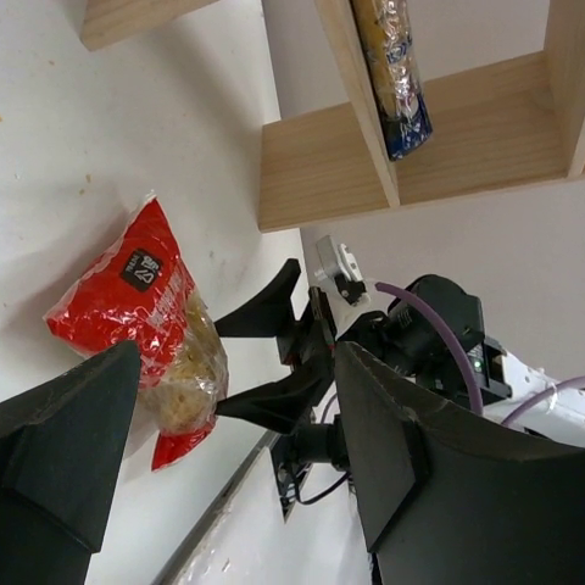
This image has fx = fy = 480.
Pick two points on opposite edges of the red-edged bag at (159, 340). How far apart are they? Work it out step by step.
True size ≈ 16.8 cm
Opposite edges: (98, 258), (214, 414)
Apparent size = sqrt((214 - 98)^2 + (414 - 258)^2) = 194 px
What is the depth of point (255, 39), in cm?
80.5
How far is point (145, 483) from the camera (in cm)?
43.3
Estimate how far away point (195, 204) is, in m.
0.56
